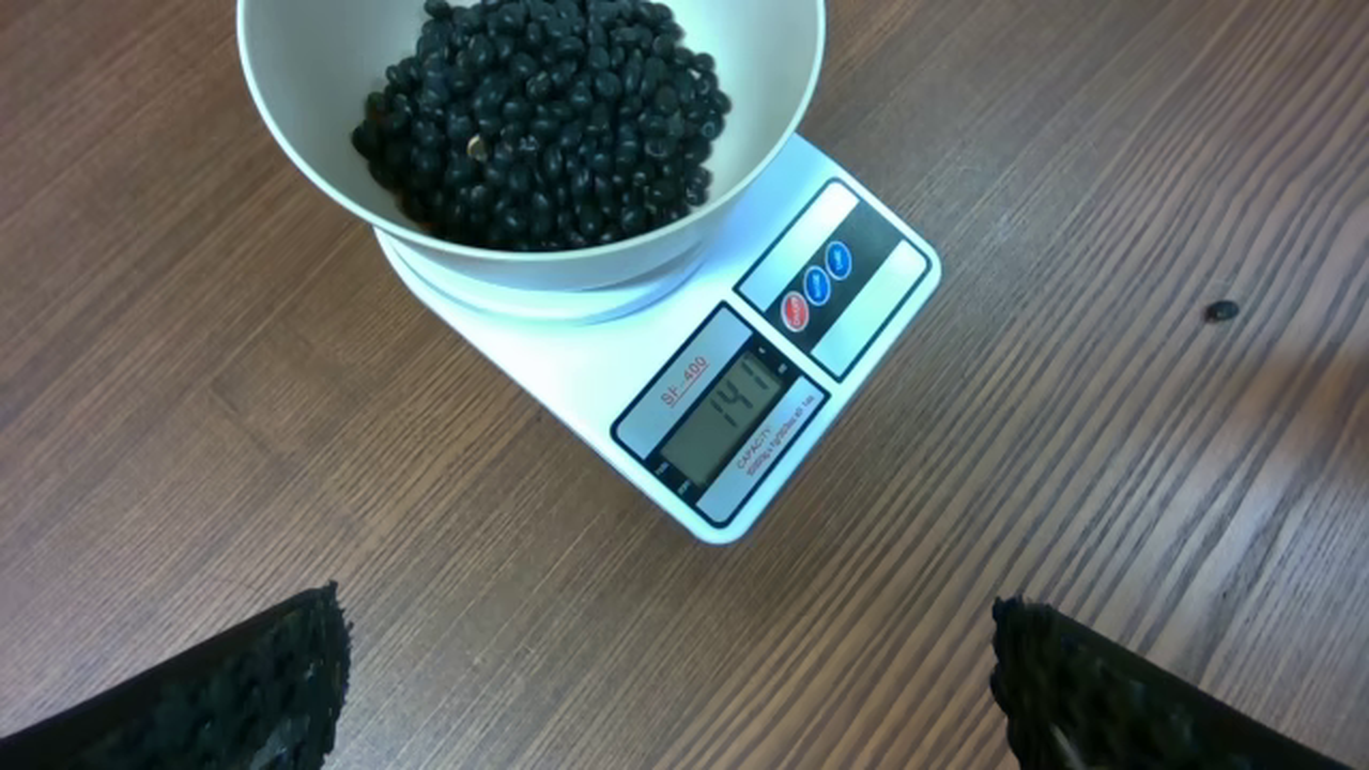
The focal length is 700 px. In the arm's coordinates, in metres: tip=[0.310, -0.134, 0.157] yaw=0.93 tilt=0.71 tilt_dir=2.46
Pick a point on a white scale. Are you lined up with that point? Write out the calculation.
White scale: pixel (700, 364)
Where the gripper would land, going straight down: (665, 592)
Gap right in the picture ≈ 0.012 m
Gap up in the picture ≈ 0.083 m
Picture right, in the arm's axes = (cos(yaw), sin(yaw)) = (cos(0.93), sin(0.93)) = (0.598, 0.802)
Picture up, in the arm's axes = (-sin(yaw), cos(yaw)) = (-0.802, 0.598)
Move = gap right * picture right + gap up * picture up = 0.012 * (0.598, 0.802) + 0.083 * (-0.802, 0.598) = (-0.059, 0.059) m
Goal = tip + move = (0.310, -0.134) + (-0.059, 0.059) = (0.251, -0.075) m
Length of the move = sqrt((-0.059)^2 + 0.059^2) = 0.083 m
Lined up (within 0.02 m)? 0.083 >= 0.02, so no
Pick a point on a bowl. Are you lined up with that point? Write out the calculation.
Bowl: pixel (321, 45)
Where the gripper would land, going straight down: (665, 592)
Gap right in the picture ≈ -0.113 m
Gap up in the picture ≈ 0.169 m
Picture right, in the arm's axes = (cos(yaw), sin(yaw)) = (cos(0.93), sin(0.93)) = (0.598, 0.802)
Picture up, in the arm's axes = (-sin(yaw), cos(yaw)) = (-0.802, 0.598)
Move = gap right * picture right + gap up * picture up = -0.113 * (0.598, 0.802) + 0.169 * (-0.802, 0.598) = (-0.203, 0.010) m
Goal = tip + move = (0.310, -0.134) + (-0.203, 0.010) = (0.107, -0.124) m
Length of the move = sqrt((-0.203)^2 + 0.010^2) = 0.203 m
Lined up (within 0.02 m)? 0.203 >= 0.02, so no
